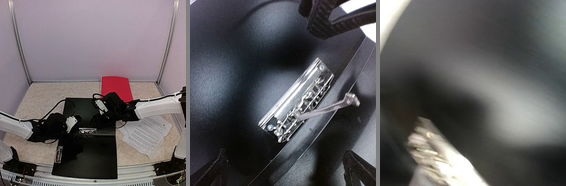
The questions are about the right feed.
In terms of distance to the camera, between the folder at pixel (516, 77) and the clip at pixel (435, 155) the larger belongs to the clip.
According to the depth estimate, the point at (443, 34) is 18.7 cm from the camera.
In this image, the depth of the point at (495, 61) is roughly 16.4 cm.
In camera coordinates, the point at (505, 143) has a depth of 15.2 cm.
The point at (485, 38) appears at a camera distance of 17.0 cm.
